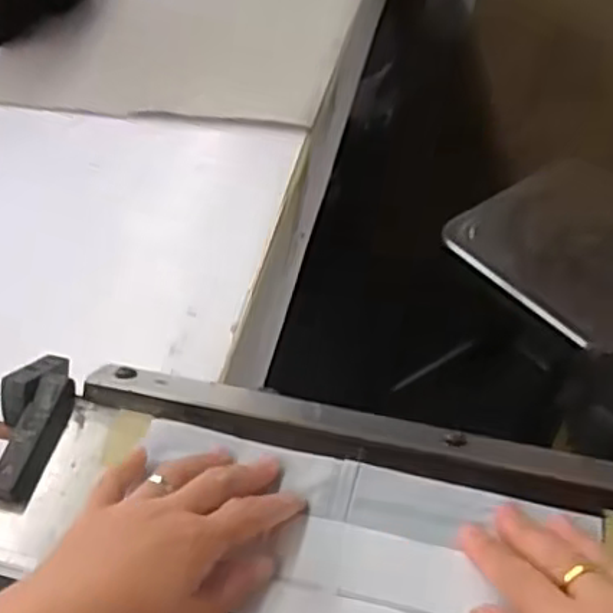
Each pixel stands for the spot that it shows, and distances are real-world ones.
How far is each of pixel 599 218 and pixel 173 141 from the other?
1.927 ft

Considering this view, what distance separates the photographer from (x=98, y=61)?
35.67 inches

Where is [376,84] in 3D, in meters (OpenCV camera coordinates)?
(0.099, -0.350, 1.479)

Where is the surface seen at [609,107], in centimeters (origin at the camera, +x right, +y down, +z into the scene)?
(45.4, -29.0, 146.6)

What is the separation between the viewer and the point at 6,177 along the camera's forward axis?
789 millimetres

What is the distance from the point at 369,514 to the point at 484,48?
3.910ft

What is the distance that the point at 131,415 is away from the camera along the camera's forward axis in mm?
430

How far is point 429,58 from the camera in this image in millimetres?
1471

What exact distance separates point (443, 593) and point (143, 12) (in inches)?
30.91

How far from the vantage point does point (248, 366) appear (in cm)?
76.9

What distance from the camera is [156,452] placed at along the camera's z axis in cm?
40.5

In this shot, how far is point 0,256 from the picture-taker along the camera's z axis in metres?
0.732

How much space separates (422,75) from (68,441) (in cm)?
118.8

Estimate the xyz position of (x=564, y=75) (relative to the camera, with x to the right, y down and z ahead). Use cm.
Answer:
(38.4, -33.9, 146.1)

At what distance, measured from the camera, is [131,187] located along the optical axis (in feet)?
2.644

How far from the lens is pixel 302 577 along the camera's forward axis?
0.371 meters

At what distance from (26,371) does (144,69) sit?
0.545 metres

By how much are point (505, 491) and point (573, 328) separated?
71.3cm
